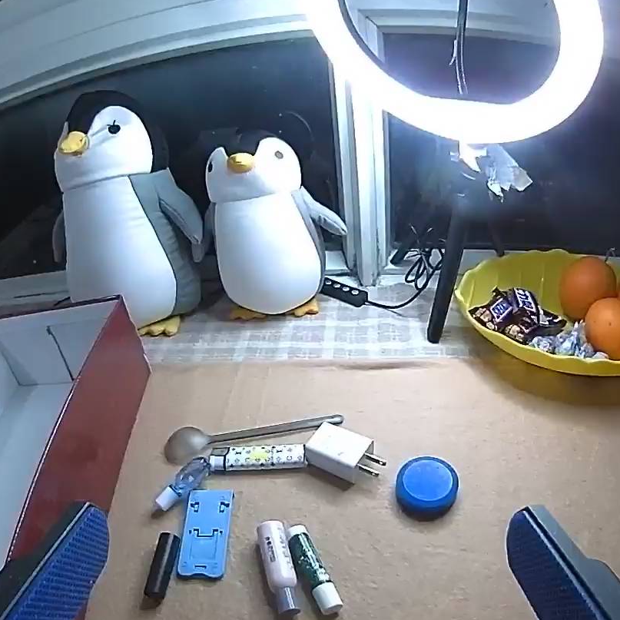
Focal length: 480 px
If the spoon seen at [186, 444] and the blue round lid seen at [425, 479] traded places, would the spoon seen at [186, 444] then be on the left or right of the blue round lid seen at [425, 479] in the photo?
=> Right
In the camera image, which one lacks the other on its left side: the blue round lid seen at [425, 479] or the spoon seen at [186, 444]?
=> The spoon
